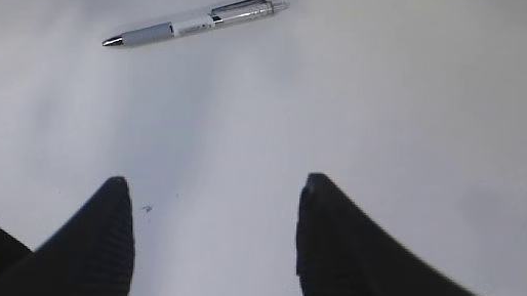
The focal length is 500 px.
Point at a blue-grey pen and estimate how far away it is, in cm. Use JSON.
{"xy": [255, 8], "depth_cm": 40.1}
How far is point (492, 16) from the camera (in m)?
0.43
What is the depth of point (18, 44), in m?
0.39
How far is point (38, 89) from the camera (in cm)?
38.8
